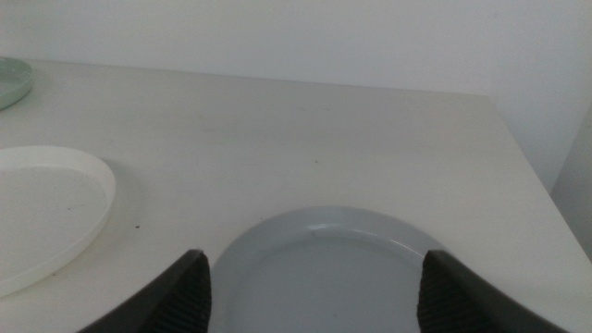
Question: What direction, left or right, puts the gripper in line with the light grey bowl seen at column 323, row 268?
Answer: Right.

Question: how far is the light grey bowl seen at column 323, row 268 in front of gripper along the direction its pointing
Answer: 16.4 cm.

